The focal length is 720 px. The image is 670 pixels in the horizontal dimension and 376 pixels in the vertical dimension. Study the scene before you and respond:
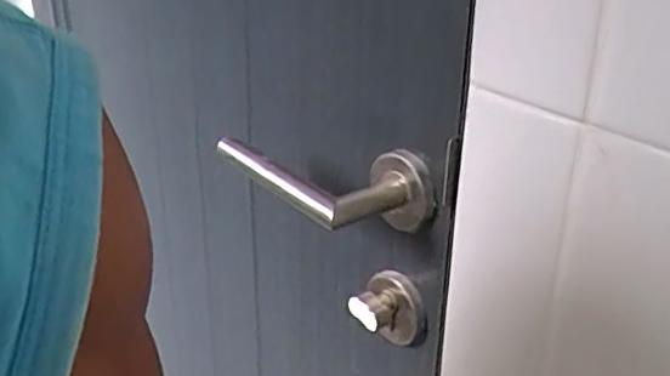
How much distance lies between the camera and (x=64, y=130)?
192mm

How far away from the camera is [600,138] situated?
301 millimetres

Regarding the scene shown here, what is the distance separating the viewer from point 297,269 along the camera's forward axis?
1.975ft

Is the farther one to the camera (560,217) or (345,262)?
(345,262)

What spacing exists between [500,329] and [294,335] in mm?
264

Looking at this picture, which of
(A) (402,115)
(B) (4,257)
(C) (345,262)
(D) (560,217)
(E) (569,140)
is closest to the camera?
(B) (4,257)

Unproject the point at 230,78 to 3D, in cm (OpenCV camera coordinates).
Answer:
(-8.9, -9.3, 60.9)

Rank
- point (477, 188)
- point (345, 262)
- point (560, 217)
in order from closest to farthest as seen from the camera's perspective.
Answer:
point (560, 217) → point (477, 188) → point (345, 262)

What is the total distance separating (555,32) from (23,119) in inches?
7.67

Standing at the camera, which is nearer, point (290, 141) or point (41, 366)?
point (41, 366)

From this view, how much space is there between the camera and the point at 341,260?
0.54 m

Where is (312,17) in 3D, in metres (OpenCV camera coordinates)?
(-0.016, -0.120, 0.503)

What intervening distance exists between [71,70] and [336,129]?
0.33 metres

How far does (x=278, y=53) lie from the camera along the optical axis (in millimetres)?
548

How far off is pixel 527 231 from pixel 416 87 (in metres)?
0.10

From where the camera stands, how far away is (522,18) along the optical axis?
0.984 ft

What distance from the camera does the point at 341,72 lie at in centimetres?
50.0

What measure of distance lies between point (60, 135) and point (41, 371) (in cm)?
6.1

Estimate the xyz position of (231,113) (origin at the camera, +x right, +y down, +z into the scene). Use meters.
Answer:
(-0.090, -0.065, 0.624)

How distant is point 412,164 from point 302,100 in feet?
0.43

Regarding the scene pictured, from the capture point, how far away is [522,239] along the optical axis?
0.40 m

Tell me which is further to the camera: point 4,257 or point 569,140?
point 569,140

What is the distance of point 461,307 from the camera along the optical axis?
1.494ft
